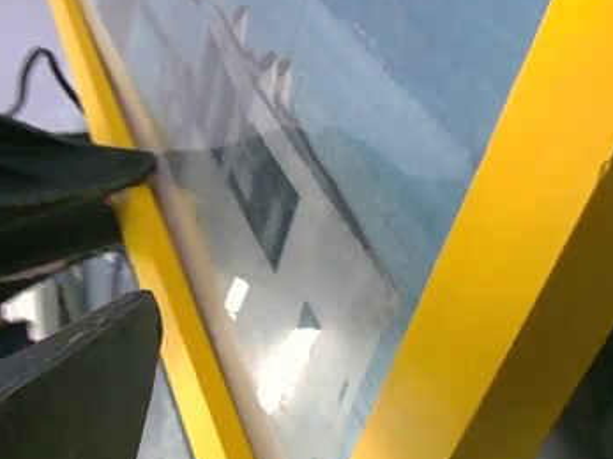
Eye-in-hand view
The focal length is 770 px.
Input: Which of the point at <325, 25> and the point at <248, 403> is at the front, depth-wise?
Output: The point at <325, 25>
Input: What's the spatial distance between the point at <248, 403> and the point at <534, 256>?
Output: Approximately 0.144 metres
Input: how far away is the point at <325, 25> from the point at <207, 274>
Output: Approximately 0.099 metres
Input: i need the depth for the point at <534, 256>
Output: Approximately 0.098 metres
